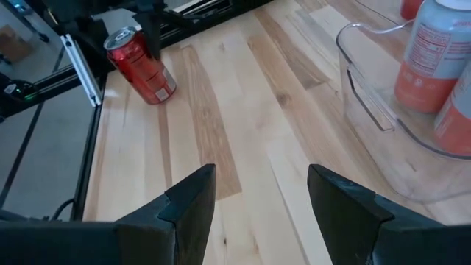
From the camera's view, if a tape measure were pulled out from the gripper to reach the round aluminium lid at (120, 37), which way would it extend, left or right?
left

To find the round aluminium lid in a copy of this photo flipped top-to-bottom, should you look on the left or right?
left

